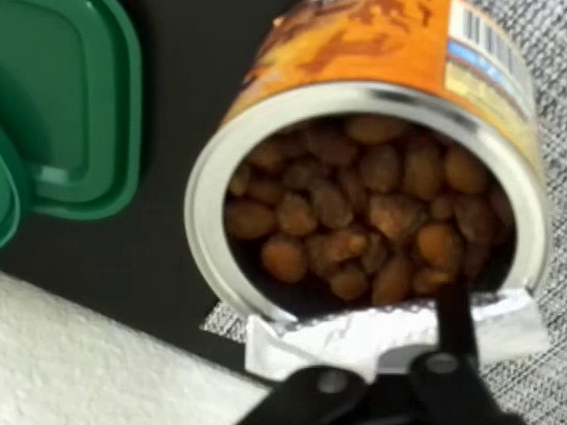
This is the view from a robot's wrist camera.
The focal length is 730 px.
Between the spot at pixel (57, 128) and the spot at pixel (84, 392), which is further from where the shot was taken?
The spot at pixel (84, 392) is further.
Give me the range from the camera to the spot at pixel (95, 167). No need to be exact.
The camera is 0.25 m from the spot at pixel (95, 167).
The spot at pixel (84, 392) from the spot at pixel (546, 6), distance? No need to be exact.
I get 0.25 m.
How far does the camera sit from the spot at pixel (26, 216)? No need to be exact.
0.28 m, roughly.
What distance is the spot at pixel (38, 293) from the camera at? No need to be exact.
About 0.31 m from the camera.
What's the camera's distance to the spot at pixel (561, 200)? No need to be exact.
About 0.23 m.
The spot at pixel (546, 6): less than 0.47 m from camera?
yes
